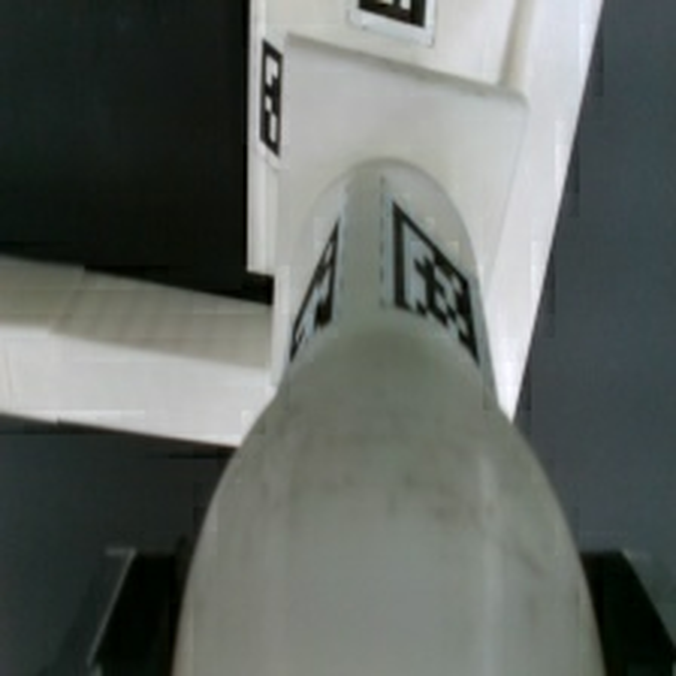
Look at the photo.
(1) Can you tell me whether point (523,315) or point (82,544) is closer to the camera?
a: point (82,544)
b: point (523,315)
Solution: b: point (523,315)
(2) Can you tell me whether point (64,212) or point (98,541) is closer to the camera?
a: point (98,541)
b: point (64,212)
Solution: b: point (64,212)
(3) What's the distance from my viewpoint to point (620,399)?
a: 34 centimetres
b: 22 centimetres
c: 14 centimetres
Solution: b: 22 centimetres
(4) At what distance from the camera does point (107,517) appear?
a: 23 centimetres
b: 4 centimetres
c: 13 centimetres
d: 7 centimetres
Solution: a: 23 centimetres
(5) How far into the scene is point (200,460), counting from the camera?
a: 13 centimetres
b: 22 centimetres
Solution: b: 22 centimetres
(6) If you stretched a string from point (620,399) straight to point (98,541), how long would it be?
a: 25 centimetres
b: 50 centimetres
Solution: a: 25 centimetres
